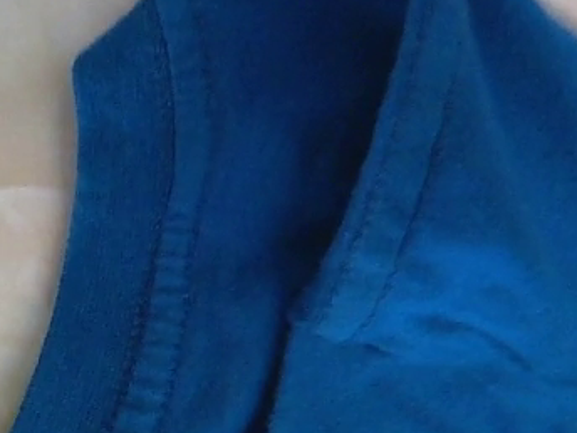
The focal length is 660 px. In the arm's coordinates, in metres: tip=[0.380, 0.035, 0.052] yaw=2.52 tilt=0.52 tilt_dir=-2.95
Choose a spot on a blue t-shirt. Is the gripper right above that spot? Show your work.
Blue t-shirt: at (312, 250)
Where the gripper would land: (226, 318)
Error right in the picture ~ 0.018 m
Error up in the picture ~ 0.011 m
Picture right, in the arm's axes = (cos(yaw), sin(yaw)) = (cos(2.52), sin(2.52)) = (-0.813, 0.582)
Picture up, in the arm's axes = (-sin(yaw), cos(yaw)) = (-0.582, -0.813)
Move = error right * picture right + error up * picture up = 0.018 * (-0.813, 0.582) + 0.011 * (-0.582, -0.813) = (-0.021, 0.002) m
Target = tip + move = (0.380, 0.035) + (-0.021, 0.002) = (0.359, 0.037) m
Distance to move = sqrt((-0.021)**2 + 0.002**2) = 0.021 m
Lined up (within 0.02 m)? 0.021 >= 0.02, so no
